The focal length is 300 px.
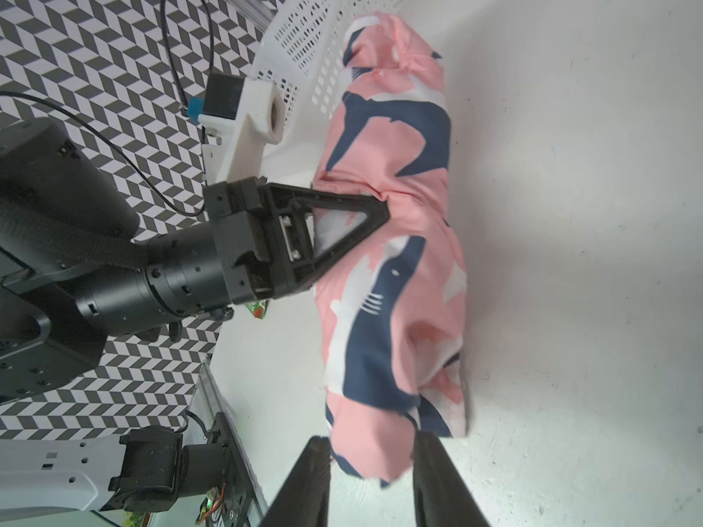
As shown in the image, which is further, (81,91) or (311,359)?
(81,91)

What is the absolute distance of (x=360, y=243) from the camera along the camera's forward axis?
0.186 m

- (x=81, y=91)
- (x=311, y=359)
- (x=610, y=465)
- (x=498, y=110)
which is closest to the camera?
(x=610, y=465)

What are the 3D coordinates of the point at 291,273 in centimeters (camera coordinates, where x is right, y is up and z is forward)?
(-3.7, -0.6, 18.3)

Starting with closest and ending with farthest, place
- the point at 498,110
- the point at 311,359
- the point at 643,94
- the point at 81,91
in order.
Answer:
the point at 643,94
the point at 498,110
the point at 311,359
the point at 81,91

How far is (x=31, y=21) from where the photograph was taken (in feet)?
1.458

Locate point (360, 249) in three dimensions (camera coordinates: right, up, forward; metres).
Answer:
(0.005, 0.008, 0.182)

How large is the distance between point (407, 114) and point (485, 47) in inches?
5.67

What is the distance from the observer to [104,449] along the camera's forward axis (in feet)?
1.134

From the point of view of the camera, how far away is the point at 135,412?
24.63 inches

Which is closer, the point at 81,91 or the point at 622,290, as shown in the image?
the point at 622,290

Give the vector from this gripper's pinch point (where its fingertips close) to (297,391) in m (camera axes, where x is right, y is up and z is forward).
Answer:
(-0.066, -0.093, 0.259)

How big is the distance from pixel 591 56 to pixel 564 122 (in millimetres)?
44

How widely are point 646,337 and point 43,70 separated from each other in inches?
31.07

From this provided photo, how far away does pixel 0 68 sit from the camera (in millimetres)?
436

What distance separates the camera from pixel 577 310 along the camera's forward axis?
0.172m

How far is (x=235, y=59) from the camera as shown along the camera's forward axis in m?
0.631

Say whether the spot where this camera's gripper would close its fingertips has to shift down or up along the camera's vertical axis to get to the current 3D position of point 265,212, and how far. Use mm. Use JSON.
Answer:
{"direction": "up", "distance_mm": 82}

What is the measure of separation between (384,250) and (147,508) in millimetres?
439

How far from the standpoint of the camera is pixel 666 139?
0.546ft

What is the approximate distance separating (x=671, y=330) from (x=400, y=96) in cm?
18.6

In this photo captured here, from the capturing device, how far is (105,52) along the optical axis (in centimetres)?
50.4

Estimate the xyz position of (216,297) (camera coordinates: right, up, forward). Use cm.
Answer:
(-8.9, -2.1, 18.9)

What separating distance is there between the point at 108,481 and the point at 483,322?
0.443 metres

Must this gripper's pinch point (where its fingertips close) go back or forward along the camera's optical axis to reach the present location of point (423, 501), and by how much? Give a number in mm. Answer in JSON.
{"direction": "back", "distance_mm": 23}

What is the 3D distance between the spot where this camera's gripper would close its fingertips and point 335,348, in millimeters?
73

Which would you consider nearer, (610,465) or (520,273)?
(610,465)
